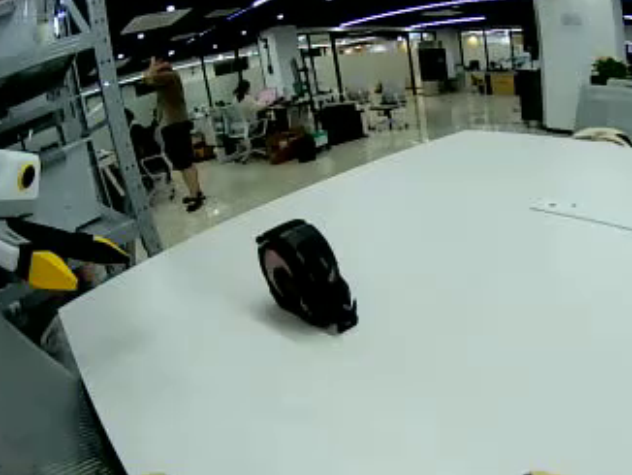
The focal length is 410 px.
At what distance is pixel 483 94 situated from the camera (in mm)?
5514

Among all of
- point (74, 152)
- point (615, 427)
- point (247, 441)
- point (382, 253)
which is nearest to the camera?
point (615, 427)

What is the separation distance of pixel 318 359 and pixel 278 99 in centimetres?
547.8

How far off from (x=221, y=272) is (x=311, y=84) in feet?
18.73

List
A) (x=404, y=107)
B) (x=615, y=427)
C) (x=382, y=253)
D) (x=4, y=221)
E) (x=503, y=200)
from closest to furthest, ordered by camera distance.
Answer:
1. (x=615, y=427)
2. (x=4, y=221)
3. (x=382, y=253)
4. (x=503, y=200)
5. (x=404, y=107)

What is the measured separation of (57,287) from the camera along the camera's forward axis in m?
0.29

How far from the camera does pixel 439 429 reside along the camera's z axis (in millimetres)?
231

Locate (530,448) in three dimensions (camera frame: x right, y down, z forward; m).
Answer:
(0.127, 0.124, 0.197)

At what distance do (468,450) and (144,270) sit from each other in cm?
53.5

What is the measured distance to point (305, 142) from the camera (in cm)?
472.8

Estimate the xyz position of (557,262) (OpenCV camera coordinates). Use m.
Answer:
(0.259, 0.021, 0.387)

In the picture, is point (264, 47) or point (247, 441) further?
point (264, 47)

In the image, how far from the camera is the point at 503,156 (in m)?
0.84

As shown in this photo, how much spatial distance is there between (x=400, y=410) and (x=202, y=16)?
6357mm

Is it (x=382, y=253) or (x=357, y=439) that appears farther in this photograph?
(x=382, y=253)

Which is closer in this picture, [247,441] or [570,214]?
[247,441]

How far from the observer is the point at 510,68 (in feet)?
17.34

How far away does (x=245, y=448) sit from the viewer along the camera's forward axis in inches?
9.72

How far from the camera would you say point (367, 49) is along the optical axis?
5.73 meters

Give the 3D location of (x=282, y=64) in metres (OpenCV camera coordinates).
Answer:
(-0.531, -2.561, 5.694)

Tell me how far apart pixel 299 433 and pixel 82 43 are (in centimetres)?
105.2

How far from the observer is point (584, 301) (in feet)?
1.03

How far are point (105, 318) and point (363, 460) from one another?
395 mm
